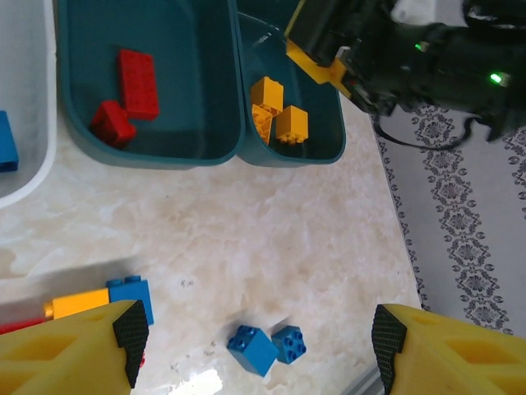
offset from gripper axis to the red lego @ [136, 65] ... 12.3 centimetres left, 5.2 centimetres up.
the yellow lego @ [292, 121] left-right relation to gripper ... Right.
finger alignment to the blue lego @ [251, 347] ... 0.9 centimetres left, 20.7 centimetres down.
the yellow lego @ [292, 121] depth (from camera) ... 42.9 centimetres.
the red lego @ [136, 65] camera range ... 31.7 centimetres.
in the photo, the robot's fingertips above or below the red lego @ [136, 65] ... Below.
